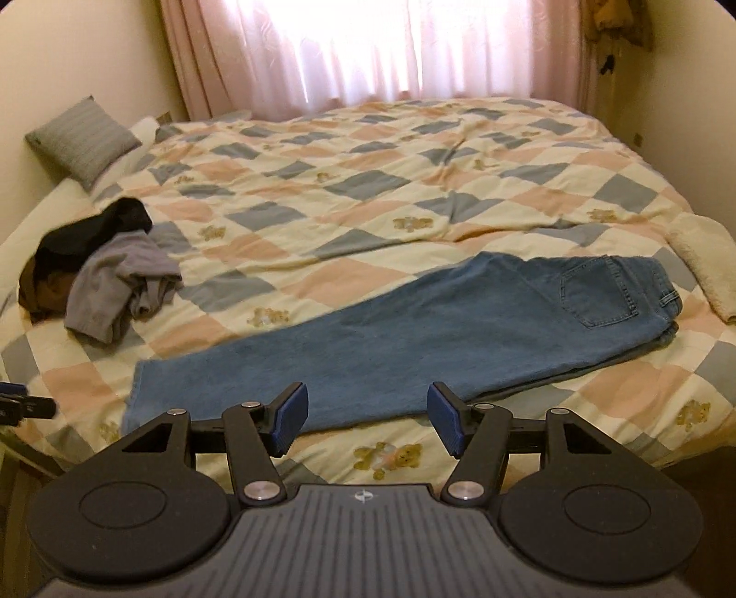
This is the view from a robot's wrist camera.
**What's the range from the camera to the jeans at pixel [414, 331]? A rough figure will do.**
0.50 m

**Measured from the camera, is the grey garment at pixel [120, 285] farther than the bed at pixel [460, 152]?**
nope

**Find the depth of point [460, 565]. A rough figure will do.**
0.04 m

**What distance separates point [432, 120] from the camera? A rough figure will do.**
1.12 m

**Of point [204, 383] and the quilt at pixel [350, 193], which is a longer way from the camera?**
the quilt at pixel [350, 193]

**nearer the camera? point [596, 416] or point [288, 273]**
point [596, 416]

